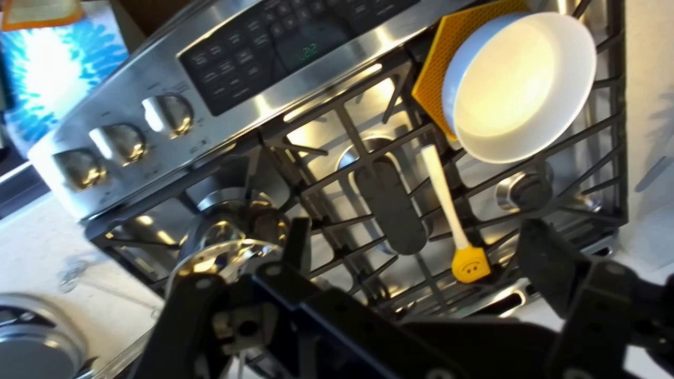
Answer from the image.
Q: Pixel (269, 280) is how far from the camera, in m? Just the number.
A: 0.111
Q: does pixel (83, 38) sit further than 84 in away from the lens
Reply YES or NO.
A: NO.
